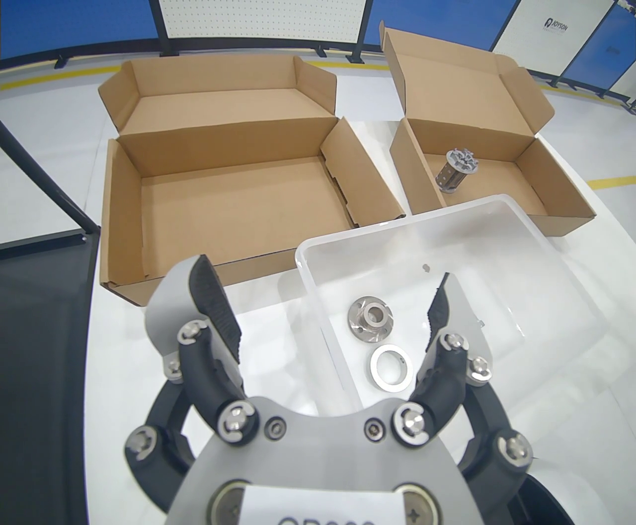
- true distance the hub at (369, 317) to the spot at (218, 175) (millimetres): 314
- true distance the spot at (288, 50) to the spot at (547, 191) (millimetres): 1887
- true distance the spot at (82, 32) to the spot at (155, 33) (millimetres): 415
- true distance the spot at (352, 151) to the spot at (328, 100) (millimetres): 121
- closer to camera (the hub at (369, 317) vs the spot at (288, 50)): hub at (369, 317)
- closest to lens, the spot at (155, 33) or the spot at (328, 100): spot at (328, 100)
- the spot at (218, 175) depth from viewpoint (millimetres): 375
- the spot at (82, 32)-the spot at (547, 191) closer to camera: spot at (547, 191)
